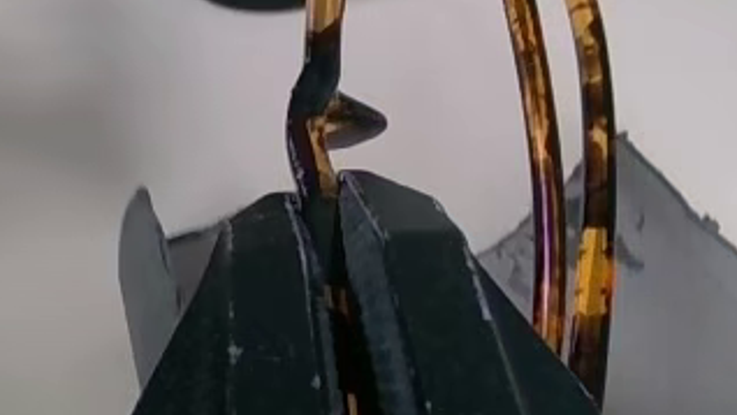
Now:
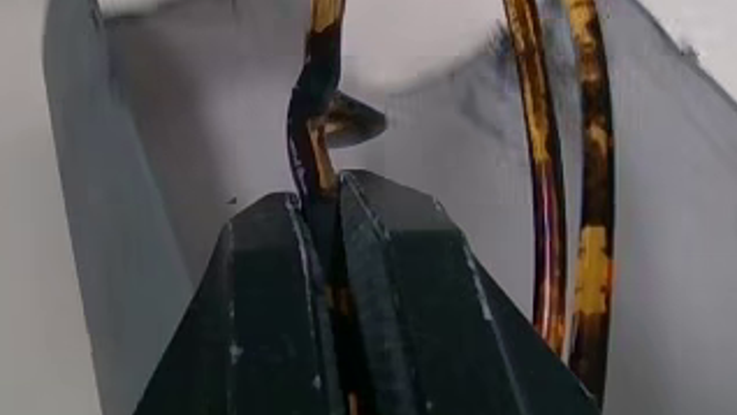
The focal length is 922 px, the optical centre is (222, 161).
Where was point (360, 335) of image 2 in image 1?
on the gripper
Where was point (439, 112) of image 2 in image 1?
hidden
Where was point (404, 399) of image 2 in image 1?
on the gripper
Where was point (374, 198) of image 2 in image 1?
on the gripper
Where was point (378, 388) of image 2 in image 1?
on the gripper
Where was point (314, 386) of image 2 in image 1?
on the gripper
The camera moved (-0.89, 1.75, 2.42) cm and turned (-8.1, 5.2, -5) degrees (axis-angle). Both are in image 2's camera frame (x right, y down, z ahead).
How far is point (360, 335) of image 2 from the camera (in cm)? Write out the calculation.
Match in image 1: it moves with the camera, so can't triangulate
Depth ≈ 7.1 cm
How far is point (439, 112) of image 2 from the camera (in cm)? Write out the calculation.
Match in image 1: hidden, so can't triangulate
Depth ≈ 19.1 cm
